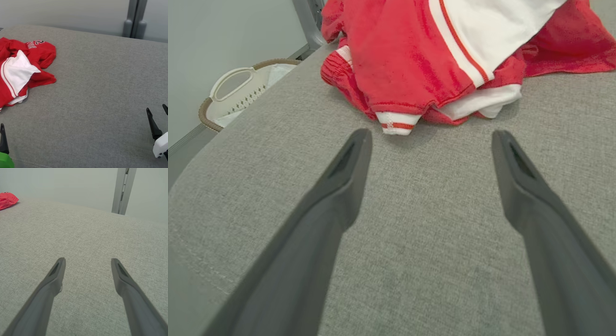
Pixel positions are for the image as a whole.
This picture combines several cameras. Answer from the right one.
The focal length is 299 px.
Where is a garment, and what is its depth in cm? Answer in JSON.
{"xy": [423, 30], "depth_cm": 23.2}
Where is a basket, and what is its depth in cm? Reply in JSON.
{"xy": [238, 87], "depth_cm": 67.4}
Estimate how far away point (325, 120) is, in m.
0.238
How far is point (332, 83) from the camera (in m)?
0.238
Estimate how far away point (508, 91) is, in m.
0.210
